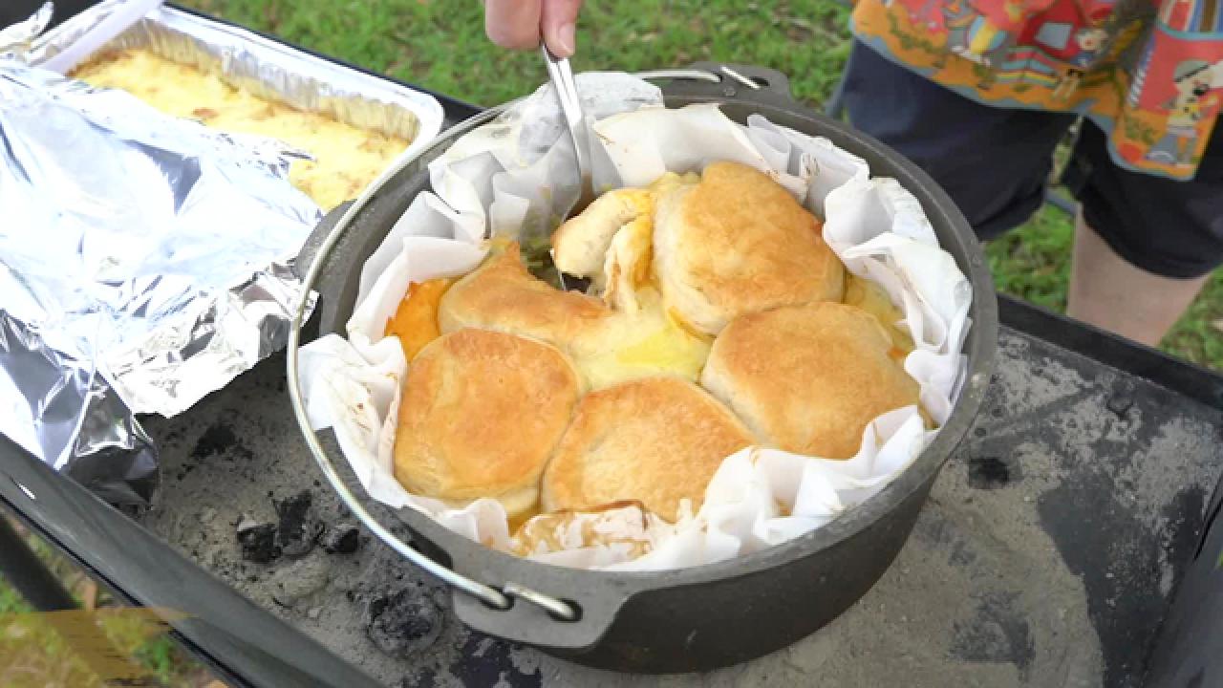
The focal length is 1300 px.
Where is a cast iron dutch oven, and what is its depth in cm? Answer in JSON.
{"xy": [660, 597], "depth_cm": 53.4}
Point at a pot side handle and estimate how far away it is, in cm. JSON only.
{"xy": [546, 586], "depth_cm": 53.0}
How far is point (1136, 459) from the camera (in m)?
0.75
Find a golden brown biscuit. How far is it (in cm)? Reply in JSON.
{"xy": [808, 377], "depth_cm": 61.4}
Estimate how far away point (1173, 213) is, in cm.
85.5
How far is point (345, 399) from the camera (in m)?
0.60
